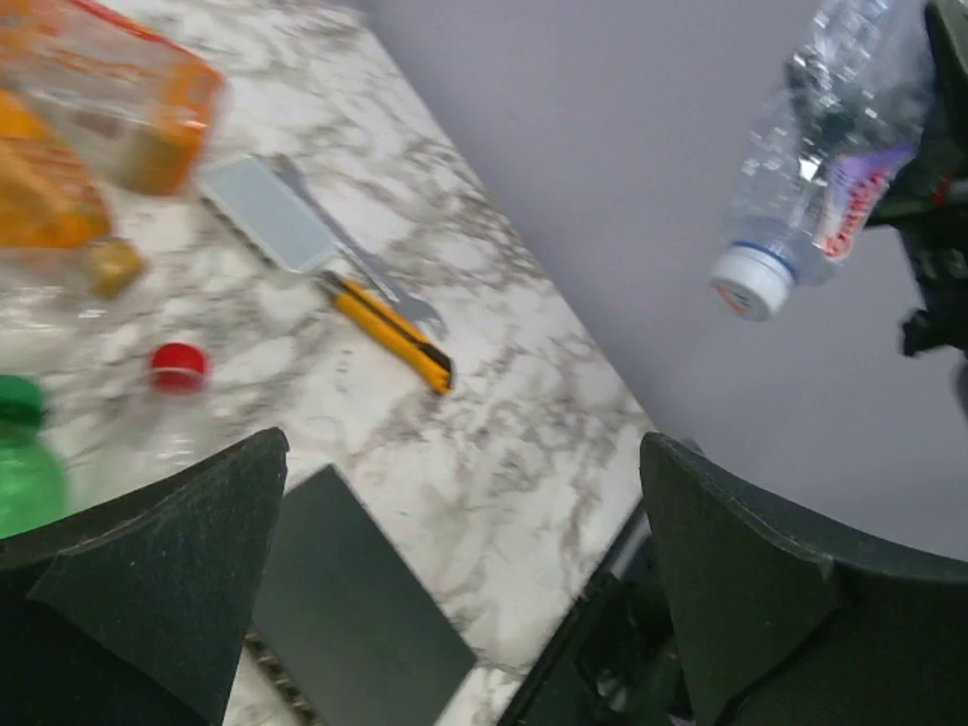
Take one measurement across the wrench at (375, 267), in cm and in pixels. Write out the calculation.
Real size ~ 21.7 cm
Edges: (272, 160), (443, 338)
Apparent size = sqrt((443 - 272)**2 + (338 - 160)**2) = 247 px
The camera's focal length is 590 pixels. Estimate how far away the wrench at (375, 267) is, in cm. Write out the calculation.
Depth = focal length * real size / apparent size = 590 * 21.7 / 247 = 51.8 cm
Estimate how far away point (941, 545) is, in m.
0.67
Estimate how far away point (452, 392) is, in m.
0.53
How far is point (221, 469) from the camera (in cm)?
11.4
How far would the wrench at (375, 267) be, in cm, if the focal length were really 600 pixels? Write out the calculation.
Depth = focal length * real size / apparent size = 600 * 21.7 / 247 = 52.7 cm
